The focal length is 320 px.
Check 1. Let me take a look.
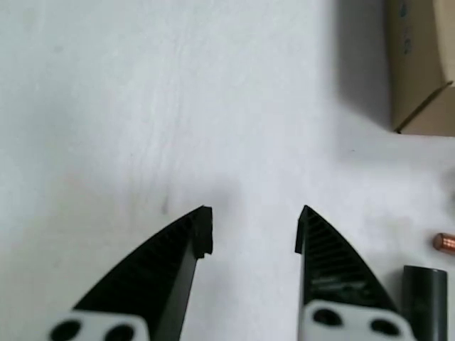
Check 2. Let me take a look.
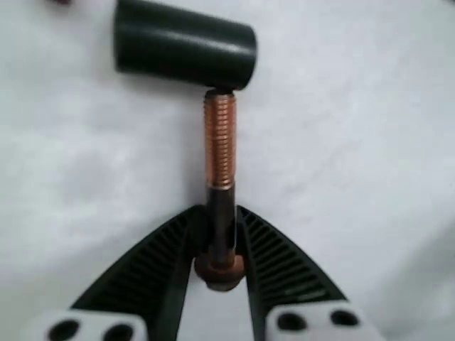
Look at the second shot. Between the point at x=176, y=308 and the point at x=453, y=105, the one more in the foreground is the point at x=176, y=308.
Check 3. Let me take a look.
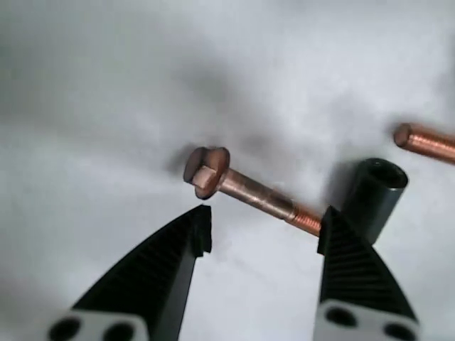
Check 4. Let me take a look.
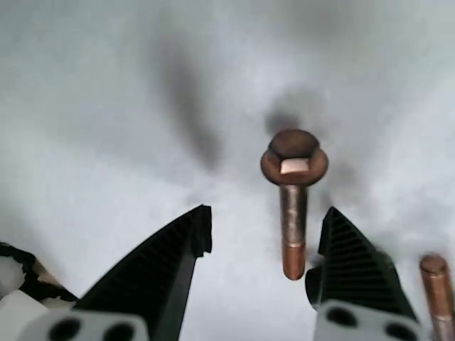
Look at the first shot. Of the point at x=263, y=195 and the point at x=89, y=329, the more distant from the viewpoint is the point at x=263, y=195.
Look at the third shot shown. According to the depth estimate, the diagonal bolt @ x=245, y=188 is 12 centimeters from the camera.
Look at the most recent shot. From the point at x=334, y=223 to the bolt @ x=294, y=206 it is 2 centimeters.
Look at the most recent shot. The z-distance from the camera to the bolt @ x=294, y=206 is 11 centimeters.
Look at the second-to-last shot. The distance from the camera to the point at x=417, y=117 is 12 centimeters.
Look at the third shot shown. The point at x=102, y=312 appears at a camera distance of 8 centimeters.
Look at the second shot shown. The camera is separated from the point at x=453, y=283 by 21 centimeters.
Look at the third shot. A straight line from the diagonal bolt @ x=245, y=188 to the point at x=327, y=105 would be 4 centimeters long.
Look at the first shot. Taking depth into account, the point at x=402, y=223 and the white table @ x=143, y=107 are 16 centimeters apart.
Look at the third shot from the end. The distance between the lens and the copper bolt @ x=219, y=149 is 10 centimeters.
